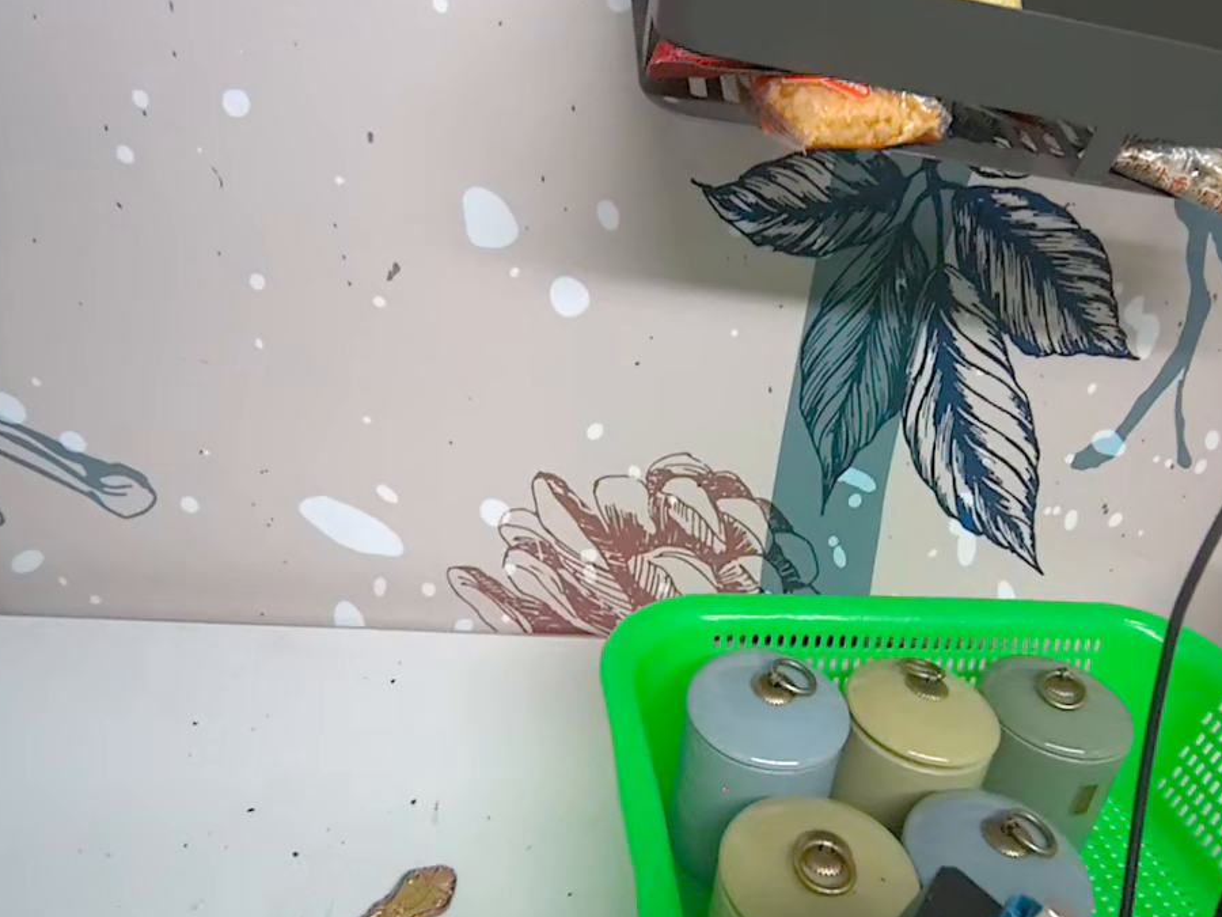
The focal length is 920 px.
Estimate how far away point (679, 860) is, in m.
0.464
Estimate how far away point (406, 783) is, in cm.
48.7
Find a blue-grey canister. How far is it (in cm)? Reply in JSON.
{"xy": [762, 709], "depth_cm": 42.6}
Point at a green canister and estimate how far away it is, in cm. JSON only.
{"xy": [1061, 754], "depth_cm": 45.6}
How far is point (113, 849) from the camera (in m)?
0.425
